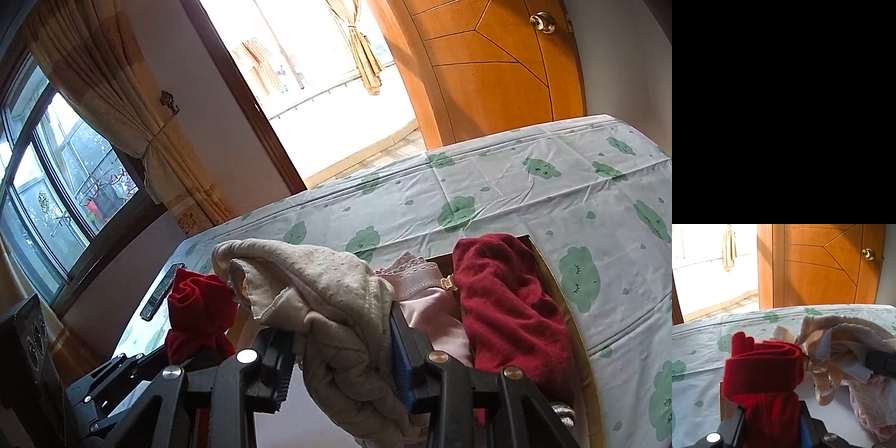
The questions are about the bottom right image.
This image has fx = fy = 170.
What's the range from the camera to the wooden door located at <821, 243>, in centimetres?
Approx. 87.6 centimetres.
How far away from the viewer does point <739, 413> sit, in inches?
Approx. 3.7 inches.
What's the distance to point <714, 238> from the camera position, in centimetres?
Approx. 212.4 centimetres.
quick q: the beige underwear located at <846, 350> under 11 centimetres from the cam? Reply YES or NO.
NO.
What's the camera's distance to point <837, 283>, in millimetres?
Approx. 922 millimetres.
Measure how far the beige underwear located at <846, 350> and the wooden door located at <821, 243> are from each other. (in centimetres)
Approx. 94.7 centimetres.
